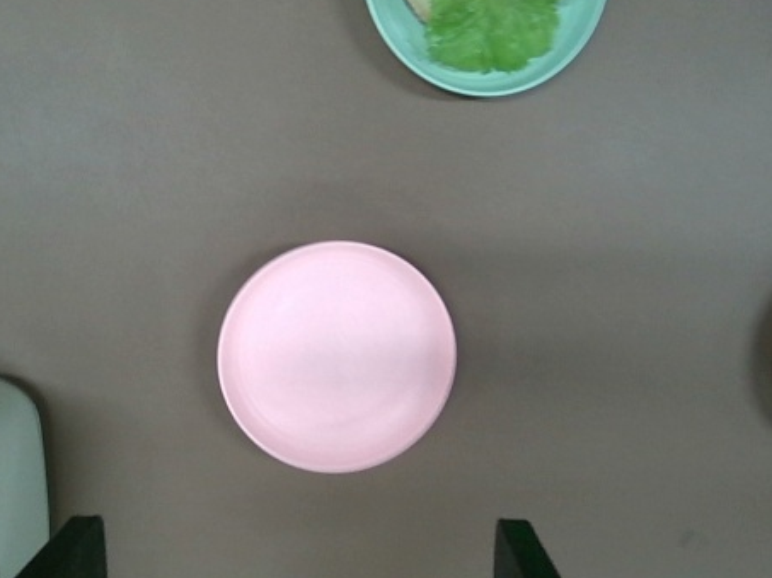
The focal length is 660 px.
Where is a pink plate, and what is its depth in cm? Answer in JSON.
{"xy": [338, 345], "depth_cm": 57.1}
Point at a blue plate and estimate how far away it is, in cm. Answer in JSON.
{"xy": [401, 29], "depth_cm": 51.9}
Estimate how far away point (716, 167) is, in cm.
58.1
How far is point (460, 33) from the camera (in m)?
0.516
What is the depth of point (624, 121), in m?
0.565
